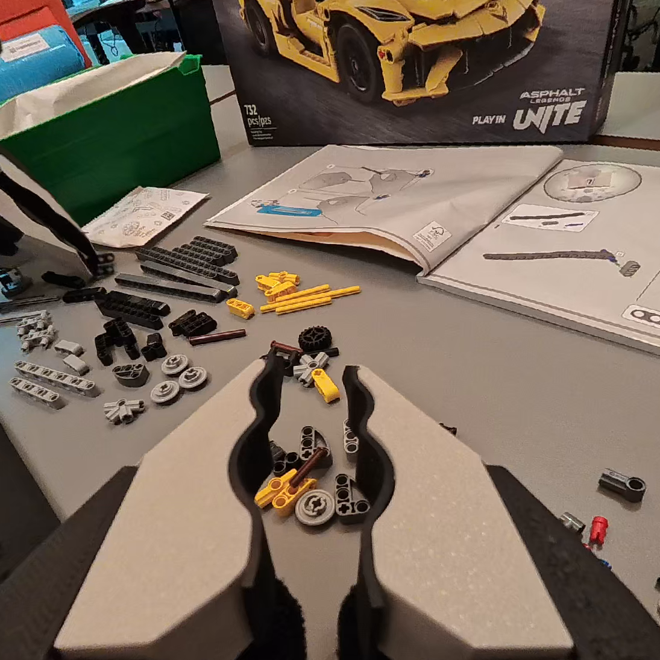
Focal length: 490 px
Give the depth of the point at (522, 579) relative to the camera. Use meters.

0.067 m.

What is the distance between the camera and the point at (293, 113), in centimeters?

59.8 cm.

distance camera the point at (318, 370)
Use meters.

0.280 m.

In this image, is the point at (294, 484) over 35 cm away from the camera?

No.

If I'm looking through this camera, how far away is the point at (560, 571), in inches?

2.7 in.

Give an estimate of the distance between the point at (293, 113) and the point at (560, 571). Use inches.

23.5 in.

